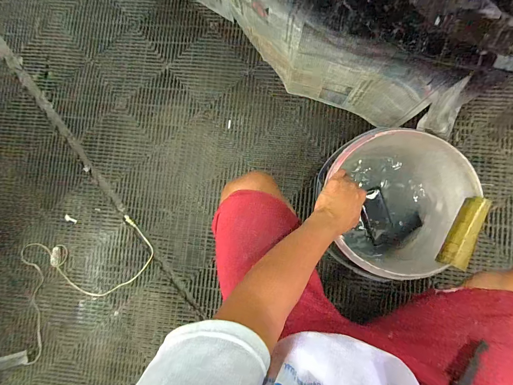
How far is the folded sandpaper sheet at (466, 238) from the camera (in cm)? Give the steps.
Edge pixels: (479, 196), (450, 266)
Actual size ≈ 14.6 cm
Apparent size = sqrt((479 - 450)^2 + (266 - 196)^2) = 76 px
Focal length ≈ 280 px
Distance = focal length * actual size / apparent size = 280 * 14.6 / 76 = 53.8 cm
